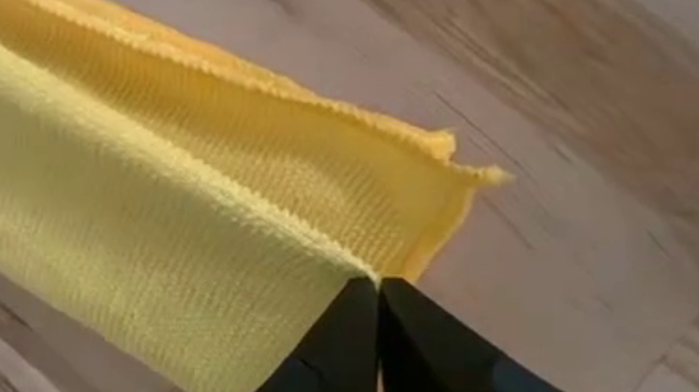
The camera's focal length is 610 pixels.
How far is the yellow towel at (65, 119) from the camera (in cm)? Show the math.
True size ≈ 7.4 cm
Endpoints: (1, 270), (114, 5)
Apparent size = sqrt((114 - 1)^2 + (270 - 5)^2) = 288 px
Distance = focal length * true size / apparent size = 610 * 7.4 / 288 = 15.7 cm
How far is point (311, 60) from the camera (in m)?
0.15
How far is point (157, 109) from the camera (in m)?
0.15
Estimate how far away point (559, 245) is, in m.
0.14
